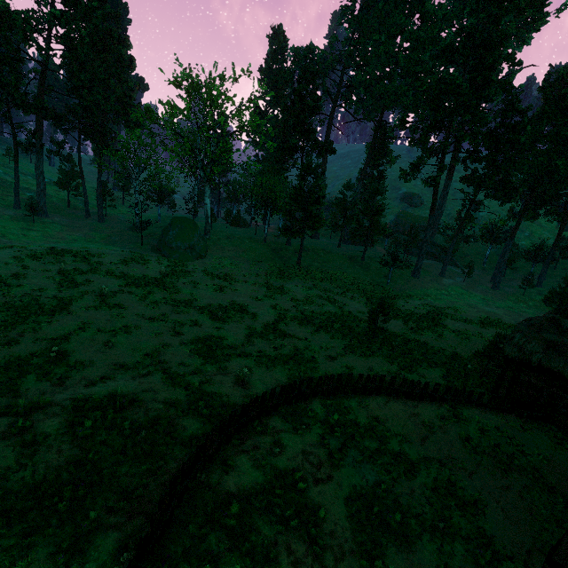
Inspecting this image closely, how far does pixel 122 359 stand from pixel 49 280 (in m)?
13.3

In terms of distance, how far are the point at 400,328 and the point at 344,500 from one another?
17.3 meters

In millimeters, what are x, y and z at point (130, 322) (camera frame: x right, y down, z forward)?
(-10032, 2530, 18609)

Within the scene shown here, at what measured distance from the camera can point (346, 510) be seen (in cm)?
1031

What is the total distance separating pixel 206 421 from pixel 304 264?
3167 centimetres

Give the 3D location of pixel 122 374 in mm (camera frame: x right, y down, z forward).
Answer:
(-7530, 4188, 13203)

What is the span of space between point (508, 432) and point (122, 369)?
765 inches

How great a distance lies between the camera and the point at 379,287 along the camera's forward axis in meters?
37.4

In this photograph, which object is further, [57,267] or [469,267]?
[469,267]

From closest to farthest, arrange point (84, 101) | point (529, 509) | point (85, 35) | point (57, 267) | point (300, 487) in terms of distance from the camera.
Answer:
point (300, 487)
point (529, 509)
point (57, 267)
point (85, 35)
point (84, 101)

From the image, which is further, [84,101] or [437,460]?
[84,101]

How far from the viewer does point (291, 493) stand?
9406 mm

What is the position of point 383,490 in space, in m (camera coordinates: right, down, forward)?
(4.02, 8.30, 11.42)

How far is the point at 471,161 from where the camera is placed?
38.6 metres

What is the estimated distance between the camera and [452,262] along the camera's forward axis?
54.2 meters

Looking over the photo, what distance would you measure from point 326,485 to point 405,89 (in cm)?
5246

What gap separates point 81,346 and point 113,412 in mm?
7333

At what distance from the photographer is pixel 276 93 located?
6019 cm

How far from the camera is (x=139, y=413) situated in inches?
396

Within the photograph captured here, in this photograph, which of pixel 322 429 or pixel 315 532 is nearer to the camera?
pixel 315 532

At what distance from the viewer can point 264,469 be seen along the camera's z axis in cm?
968

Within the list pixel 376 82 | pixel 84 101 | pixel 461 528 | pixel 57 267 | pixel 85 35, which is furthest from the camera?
pixel 376 82

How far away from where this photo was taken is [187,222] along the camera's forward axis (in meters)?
39.8
